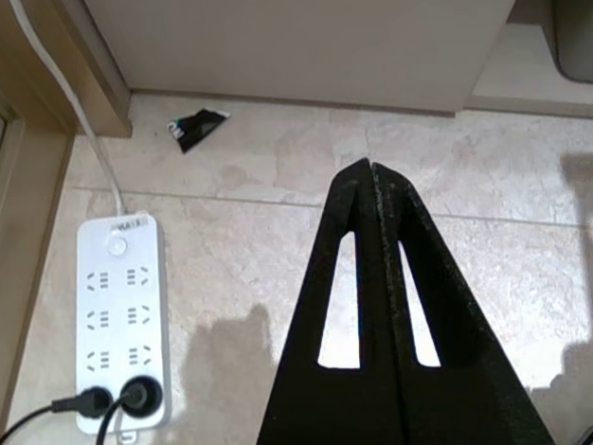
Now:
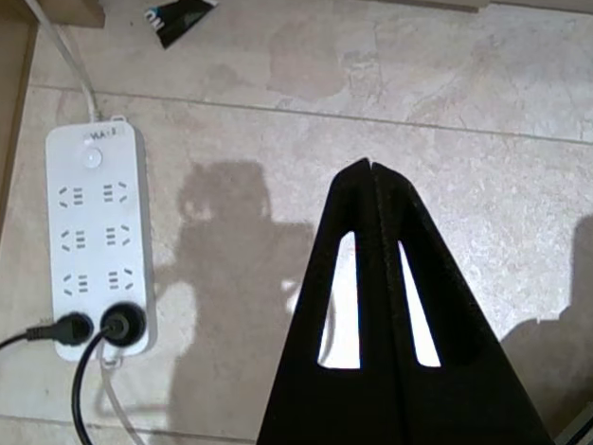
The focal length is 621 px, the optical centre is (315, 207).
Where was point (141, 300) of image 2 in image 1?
[158, 375]
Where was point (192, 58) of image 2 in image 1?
[208, 161]
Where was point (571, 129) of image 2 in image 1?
[545, 213]
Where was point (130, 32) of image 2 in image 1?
[154, 141]
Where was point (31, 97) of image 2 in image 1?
[66, 197]
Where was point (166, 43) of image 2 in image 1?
[185, 149]
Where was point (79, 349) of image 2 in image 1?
[98, 421]
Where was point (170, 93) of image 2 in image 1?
[188, 191]
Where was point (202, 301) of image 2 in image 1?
[214, 377]
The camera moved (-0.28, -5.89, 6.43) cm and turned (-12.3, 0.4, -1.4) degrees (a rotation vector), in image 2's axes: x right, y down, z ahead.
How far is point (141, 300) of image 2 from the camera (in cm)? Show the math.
In image 1: (158, 375)
Lens distortion: small
Without the rotation = (158, 375) rotated by (12.3, -0.4, 1.4) degrees = (156, 234)
Parallax in y = 234 - 300 = -66 px
Pixels from centre = 234 - 207 = 27 px
Depth = (focal length * move down - pixels from centre * move ahead) / parallax = (621 * (-5.89) - 27 * 6.43) / (-66) = (-3657.69 - 173.61) / (-66) = -3831.3 / (-66) = 58.1 cm
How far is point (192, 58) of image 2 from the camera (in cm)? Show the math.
In image 1: (208, 161)
Lens distortion: small
Without the rotation = (208, 161) rotated by (12.3, -0.4, 1.4) degrees = (202, 20)
Parallax in y = 20 - 58 = -38 px
Pixels from centre = 20 - 207 = -187 px
Depth = (focal length * move down - pixels from centre * move ahead) / parallax = (621 * (-5.89) - (-187) * 6.43) / (-38) = (-3657.69 - (-1202.41)) / (-38) = -2455.28 / (-38) = 64.6 cm
